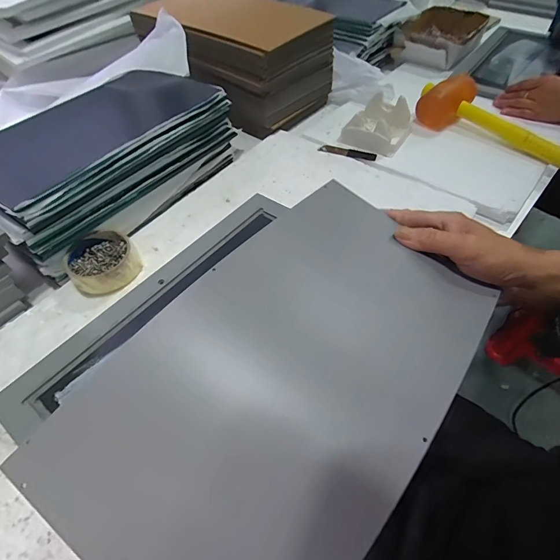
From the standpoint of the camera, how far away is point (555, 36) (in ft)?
3.360

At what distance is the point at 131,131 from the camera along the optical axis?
67.4 cm

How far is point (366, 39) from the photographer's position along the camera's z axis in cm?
89.5

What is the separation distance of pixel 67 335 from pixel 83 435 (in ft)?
0.434

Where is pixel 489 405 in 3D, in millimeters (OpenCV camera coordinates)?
(762, 457, 1321)

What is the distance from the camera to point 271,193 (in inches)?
23.65

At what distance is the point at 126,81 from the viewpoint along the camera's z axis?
62.5cm

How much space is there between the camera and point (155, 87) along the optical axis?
2.068ft

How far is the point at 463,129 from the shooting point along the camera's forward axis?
0.714m

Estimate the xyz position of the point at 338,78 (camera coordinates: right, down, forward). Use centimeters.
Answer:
(13.1, -45.0, 81.3)

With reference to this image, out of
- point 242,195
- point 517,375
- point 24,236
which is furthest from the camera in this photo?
point 517,375

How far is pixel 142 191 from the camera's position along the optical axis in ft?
1.771

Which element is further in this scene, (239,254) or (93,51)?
(93,51)

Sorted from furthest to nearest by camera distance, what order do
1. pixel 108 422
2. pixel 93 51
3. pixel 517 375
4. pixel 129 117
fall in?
pixel 517 375, pixel 93 51, pixel 129 117, pixel 108 422

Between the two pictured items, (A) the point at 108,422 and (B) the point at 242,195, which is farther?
(B) the point at 242,195

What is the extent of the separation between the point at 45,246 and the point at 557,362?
56.73 inches

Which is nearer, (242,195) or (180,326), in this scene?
(180,326)

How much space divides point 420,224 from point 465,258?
5.8 cm

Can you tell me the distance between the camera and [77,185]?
46.1 cm

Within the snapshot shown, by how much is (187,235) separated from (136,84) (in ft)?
1.011

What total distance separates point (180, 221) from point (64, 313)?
0.205 meters

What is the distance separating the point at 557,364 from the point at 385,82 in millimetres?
1054

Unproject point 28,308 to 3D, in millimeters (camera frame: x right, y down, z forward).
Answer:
(-327, 36, 472)
